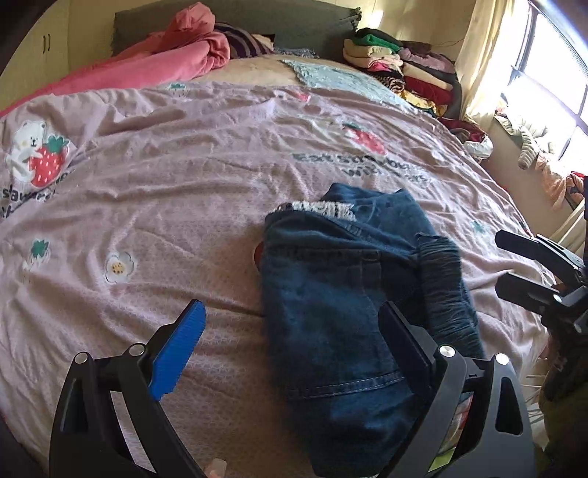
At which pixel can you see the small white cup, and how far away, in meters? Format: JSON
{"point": null, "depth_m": null}
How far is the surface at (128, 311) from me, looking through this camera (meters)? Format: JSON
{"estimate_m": 0.121}
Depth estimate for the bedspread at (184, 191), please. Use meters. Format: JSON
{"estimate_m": 0.213}
